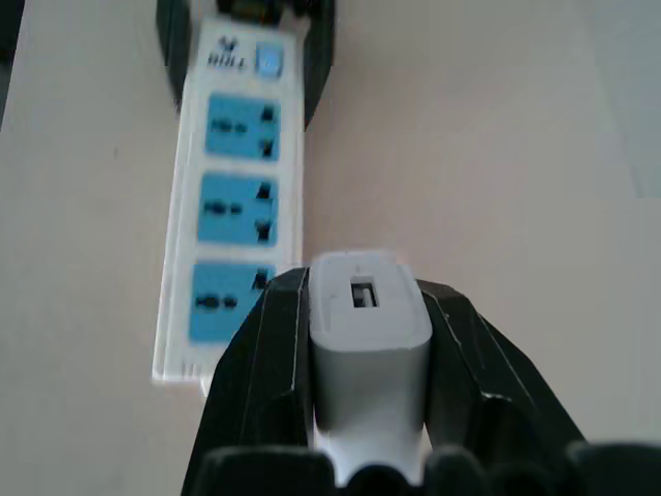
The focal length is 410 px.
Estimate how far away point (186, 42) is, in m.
0.201
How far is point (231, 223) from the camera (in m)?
0.181
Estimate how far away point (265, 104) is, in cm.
20.6
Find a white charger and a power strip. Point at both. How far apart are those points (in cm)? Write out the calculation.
White charger: pixel (370, 324), depth ≈ 7.3 cm
Power strip: pixel (234, 222), depth ≈ 18.2 cm
Difference across the image ≈ 5.4 cm
Depth difference = 18.2 - 7.3 = 10.9 cm
Straight-line distance = sqrt(difference across the image^2 + depth difference^2) = sqrt(5.4^2 + 10.9^2) = 12.2 cm
